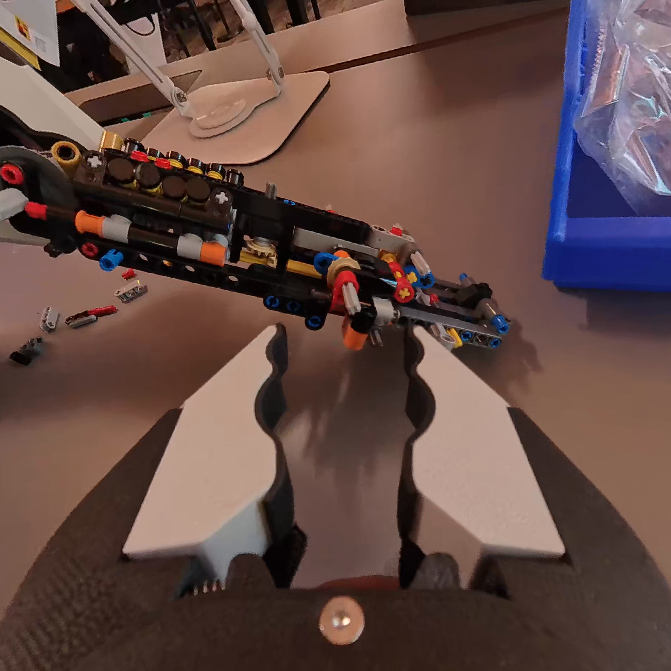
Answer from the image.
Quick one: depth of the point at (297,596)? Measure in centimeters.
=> approximately 4.9 centimeters
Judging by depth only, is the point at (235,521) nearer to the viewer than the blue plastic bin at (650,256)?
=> yes
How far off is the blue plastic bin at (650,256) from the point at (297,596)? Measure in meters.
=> approximately 0.178 meters
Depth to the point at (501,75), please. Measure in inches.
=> approximately 13.5 inches
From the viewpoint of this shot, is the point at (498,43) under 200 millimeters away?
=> no
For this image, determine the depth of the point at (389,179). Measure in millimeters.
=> approximately 306 millimeters
